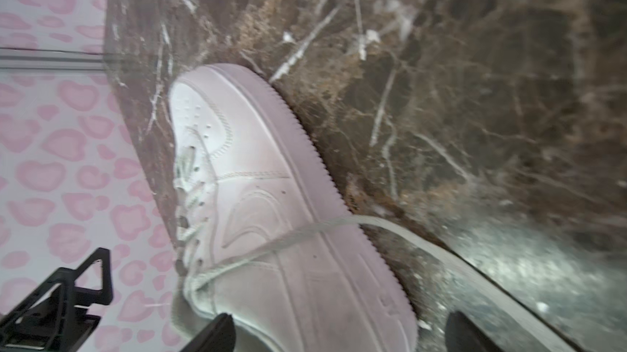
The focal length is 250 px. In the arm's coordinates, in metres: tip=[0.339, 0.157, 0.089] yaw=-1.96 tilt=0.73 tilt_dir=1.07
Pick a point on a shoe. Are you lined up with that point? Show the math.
Shoe: at (273, 213)
Spot straight below the gripper: (421, 236)
Error right in the picture ≈ -0.070 m
Error up in the picture ≈ 0.012 m
Picture right, in the arm's axes = (cos(yaw), sin(yaw)) = (cos(-1.96), sin(-1.96)) = (-0.379, -0.925)
Picture up, in the arm's axes = (-sin(yaw), cos(yaw)) = (0.925, -0.379)
Move = error right · picture right + error up · picture up = -0.070 · (-0.379, -0.925) + 0.012 · (0.925, -0.379) = (0.038, 0.060) m
Goal = tip + move = (0.339, 0.157) + (0.038, 0.060) = (0.377, 0.217) m
Length of the move = √(0.038² + 0.060²) = 0.071 m
Lined up (within 0.02 m)? 0.071 ≥ 0.02, so no
